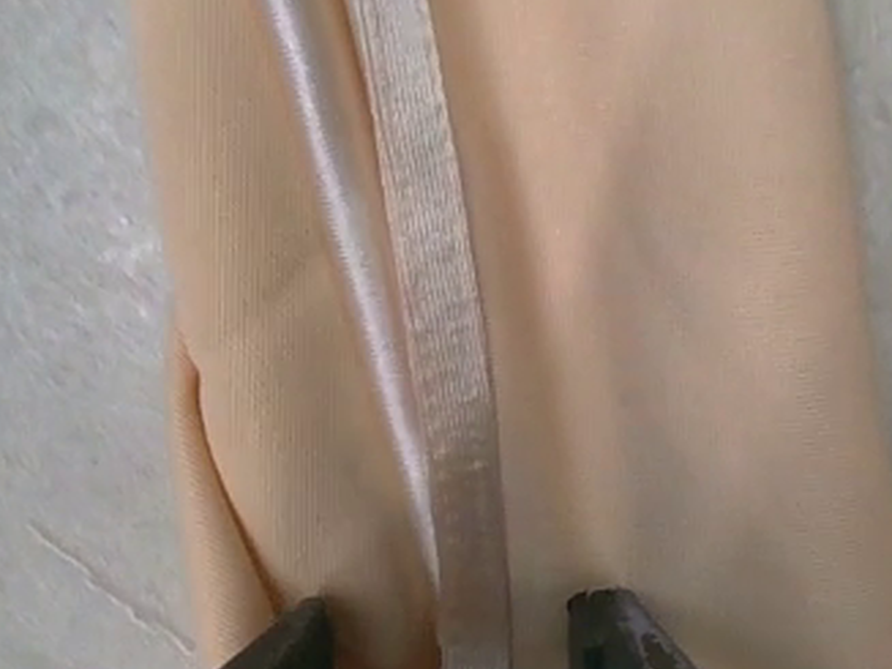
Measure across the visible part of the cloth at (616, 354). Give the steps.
Real size ≈ 8.3 cm
Opposite edges: (174, 419), (863, 319)
Size in the image = sqrt((863 - 174)^2 + (419 - 319)^2) = 696 px
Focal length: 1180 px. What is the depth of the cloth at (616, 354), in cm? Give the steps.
Distance = focal length * real size / size in the image = 1180 * 8.3 / 696 = 14.1 cm
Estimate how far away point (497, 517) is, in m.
0.142
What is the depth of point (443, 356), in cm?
13.6
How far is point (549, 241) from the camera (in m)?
0.133
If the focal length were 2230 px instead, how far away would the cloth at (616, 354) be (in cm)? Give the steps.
Distance = focal length * real size / size in the image = 2230 * 8.3 / 696 = 26.6 cm
